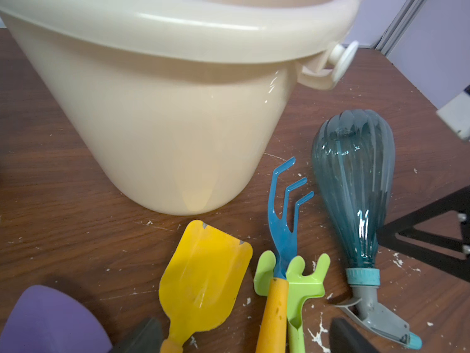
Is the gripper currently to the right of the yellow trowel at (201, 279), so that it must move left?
yes
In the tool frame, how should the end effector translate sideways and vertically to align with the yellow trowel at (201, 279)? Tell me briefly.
Move 3.8 centimetres to the left and 6.3 centimetres down.
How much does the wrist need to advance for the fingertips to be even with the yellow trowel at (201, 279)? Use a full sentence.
In the pointing direction, the distance still to close between the jaws and the yellow trowel at (201, 279) is 8.3 centimetres.
